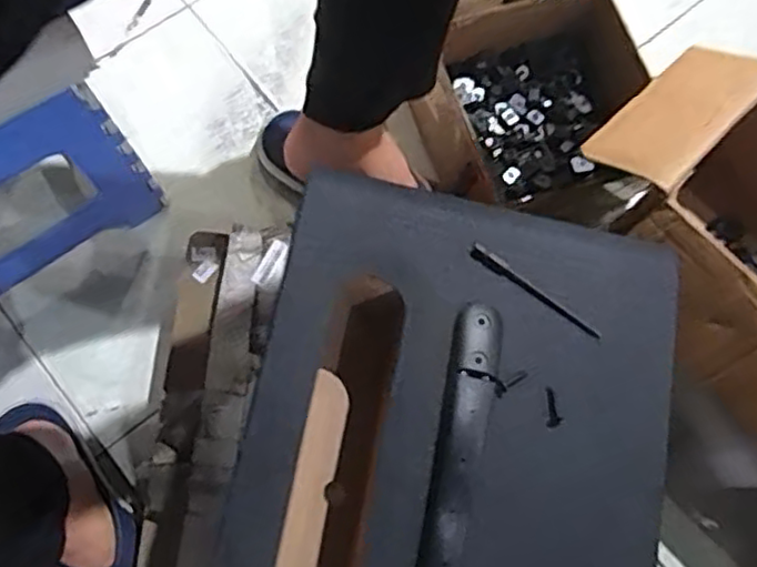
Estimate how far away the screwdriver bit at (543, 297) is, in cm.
47.3
